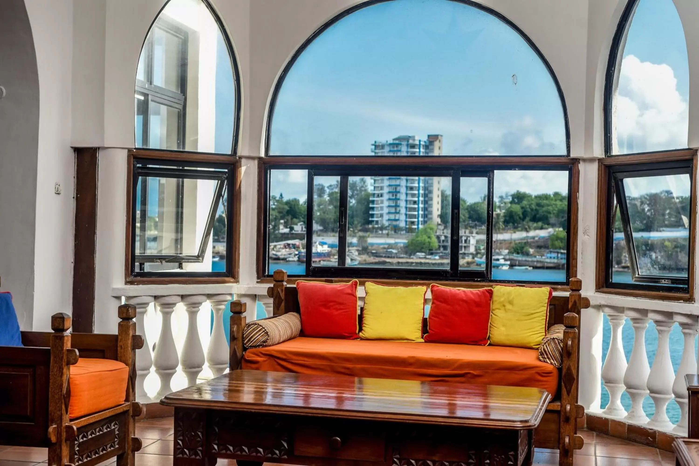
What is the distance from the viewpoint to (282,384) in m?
3.87

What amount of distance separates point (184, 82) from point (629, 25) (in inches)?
128

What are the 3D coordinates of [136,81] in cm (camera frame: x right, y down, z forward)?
(-152, -108, 545)

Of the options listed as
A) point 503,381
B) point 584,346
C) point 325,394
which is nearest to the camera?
point 325,394

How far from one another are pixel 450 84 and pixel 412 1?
2.29 feet

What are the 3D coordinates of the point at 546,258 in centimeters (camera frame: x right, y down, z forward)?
(148, 19, 570)

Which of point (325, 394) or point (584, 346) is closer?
point (325, 394)

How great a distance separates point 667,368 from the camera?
4941mm

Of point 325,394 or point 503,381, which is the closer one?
point 325,394

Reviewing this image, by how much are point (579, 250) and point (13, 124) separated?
396 centimetres

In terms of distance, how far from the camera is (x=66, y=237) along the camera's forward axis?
17.3 feet

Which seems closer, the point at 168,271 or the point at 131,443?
the point at 131,443

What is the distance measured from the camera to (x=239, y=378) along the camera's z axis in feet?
13.3

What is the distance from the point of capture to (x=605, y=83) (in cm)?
546

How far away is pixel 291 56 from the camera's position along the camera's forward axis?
5.97 metres

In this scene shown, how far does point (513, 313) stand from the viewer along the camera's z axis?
504 cm

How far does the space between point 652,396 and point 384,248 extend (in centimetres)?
219

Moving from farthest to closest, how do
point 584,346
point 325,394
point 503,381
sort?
point 584,346 → point 503,381 → point 325,394

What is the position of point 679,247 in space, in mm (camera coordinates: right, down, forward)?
(2184, 93, 5039)

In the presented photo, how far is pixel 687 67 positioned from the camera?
4.90m

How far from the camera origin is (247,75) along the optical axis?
5.95m

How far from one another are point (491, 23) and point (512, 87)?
1.66ft

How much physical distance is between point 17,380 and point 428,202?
3255mm
